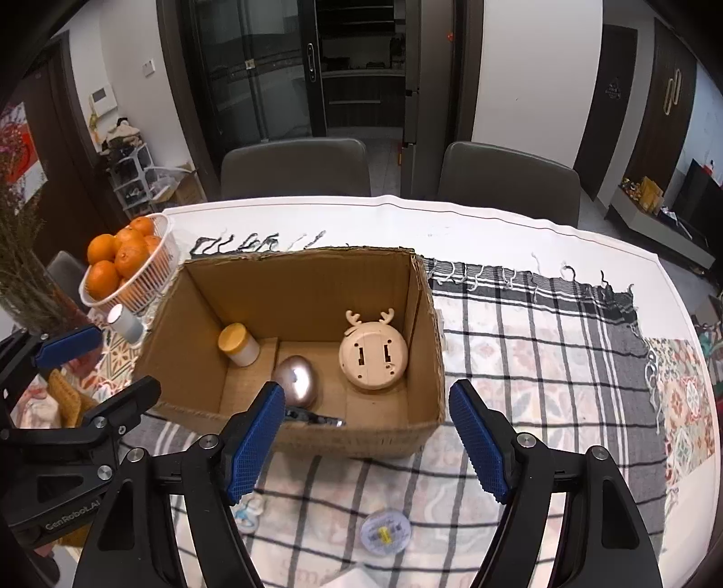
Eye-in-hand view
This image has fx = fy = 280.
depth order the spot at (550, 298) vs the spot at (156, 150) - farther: The spot at (156, 150).
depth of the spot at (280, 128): 48.6 inches.
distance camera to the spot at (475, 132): 40.5 inches.
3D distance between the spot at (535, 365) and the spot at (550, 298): 5.3 inches.
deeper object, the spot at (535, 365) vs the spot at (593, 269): The spot at (593, 269).
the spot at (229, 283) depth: 10.1 inches.
